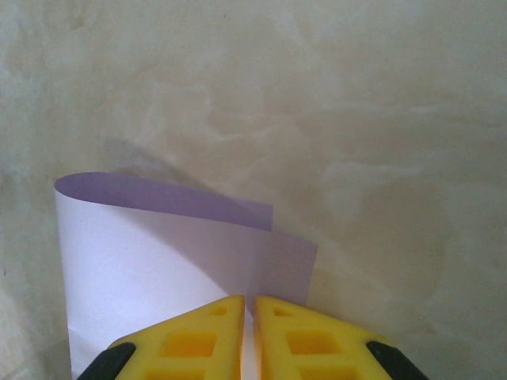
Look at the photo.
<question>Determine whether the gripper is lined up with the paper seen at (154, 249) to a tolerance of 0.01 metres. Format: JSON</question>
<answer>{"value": false}</answer>
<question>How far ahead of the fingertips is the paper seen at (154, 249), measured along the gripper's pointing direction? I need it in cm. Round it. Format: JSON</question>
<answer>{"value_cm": 2}</answer>
